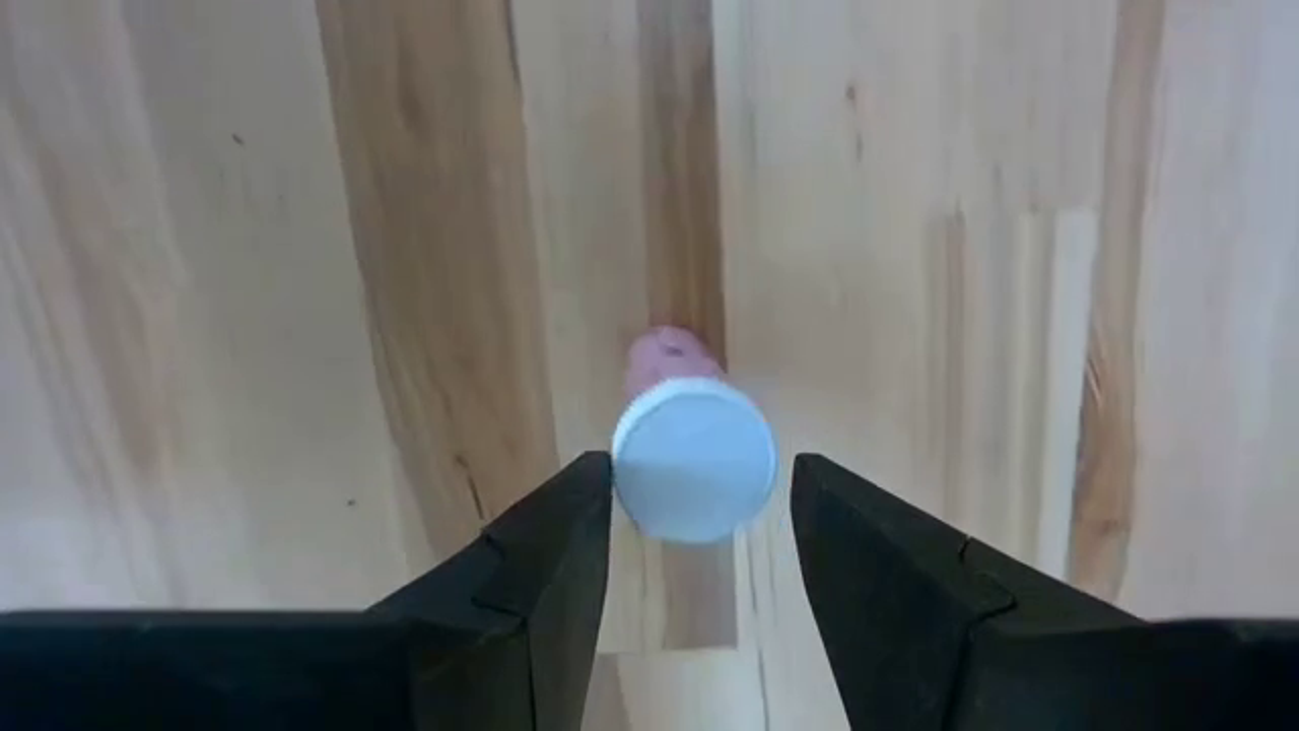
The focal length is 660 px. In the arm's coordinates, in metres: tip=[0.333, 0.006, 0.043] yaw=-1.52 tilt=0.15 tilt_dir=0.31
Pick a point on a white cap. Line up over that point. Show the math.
White cap: at (693, 461)
Where the gripper would land: (714, 485)
Offset right in the picture ≈ -0.004 m
Offset up in the picture ≈ 0.006 m
Picture right, in the arm's axes = (cos(yaw), sin(yaw)) = (cos(-1.52), sin(-1.52)) = (0.051, -0.999)
Picture up, in the arm's axes = (-sin(yaw), cos(yaw)) = (0.999, 0.051)
Move = offset right × picture right + offset up × picture up = -0.004 × (0.051, -0.999) + 0.006 × (0.999, 0.051) = (0.006, 0.004) m
Goal = tip + move = (0.333, 0.006) + (0.006, 0.004) = (0.339, 0.010) m
Distance to move = √(0.006² + 0.004²) = 0.007 m
Lined up before the move (within 0.02 m)? 0.007 < 0.02, so yes
